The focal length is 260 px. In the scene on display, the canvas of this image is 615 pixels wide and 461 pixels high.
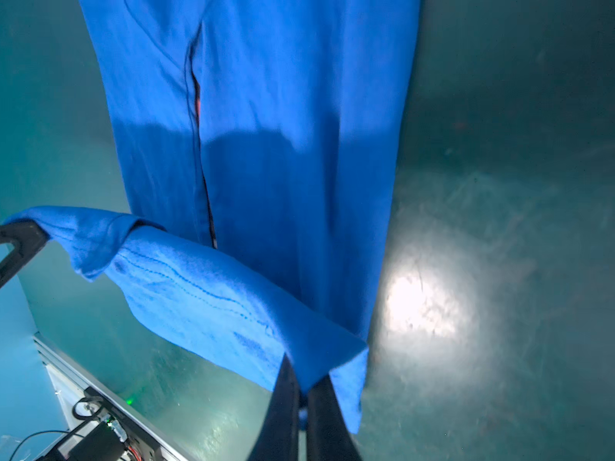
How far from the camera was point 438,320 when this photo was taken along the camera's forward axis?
5.92 inches

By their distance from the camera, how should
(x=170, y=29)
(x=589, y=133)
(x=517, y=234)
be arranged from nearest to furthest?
1. (x=589, y=133)
2. (x=517, y=234)
3. (x=170, y=29)

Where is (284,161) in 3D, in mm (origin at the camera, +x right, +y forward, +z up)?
(-13, 148, 38)

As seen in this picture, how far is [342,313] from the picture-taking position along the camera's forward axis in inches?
6.47

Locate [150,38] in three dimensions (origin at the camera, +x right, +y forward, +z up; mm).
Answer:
(-96, 148, 110)

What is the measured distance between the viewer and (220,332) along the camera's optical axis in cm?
18.1

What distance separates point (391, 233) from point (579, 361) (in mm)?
99

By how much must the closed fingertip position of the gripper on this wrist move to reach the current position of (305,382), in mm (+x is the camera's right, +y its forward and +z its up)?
(5, -20, 5)

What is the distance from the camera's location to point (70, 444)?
0.414m

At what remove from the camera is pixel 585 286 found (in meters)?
0.118

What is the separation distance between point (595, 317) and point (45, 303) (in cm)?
68.8

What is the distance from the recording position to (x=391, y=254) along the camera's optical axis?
149mm

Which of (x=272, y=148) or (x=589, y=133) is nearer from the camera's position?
(x=589, y=133)

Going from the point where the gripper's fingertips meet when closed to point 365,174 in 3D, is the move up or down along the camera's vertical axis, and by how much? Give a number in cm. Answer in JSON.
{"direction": "up", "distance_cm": 7.3}

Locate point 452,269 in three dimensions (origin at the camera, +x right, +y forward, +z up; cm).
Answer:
(7.5, 13.8, -1.9)

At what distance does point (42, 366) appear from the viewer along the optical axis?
1.915ft

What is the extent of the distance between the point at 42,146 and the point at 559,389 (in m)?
0.475

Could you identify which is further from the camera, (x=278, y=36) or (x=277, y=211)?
(x=277, y=211)

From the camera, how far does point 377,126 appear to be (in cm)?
12.3

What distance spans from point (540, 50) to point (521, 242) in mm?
73

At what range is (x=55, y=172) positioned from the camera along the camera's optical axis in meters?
0.282

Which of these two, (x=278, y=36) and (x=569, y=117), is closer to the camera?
(x=569, y=117)

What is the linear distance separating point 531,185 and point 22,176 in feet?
1.714

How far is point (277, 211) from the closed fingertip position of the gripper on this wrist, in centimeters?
8.7

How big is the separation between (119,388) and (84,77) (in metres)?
0.426

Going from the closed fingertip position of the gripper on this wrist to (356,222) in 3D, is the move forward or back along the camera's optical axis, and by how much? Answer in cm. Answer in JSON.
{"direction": "forward", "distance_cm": 4.6}

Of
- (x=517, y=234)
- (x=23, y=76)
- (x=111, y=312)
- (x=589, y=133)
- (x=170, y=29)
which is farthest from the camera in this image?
(x=111, y=312)
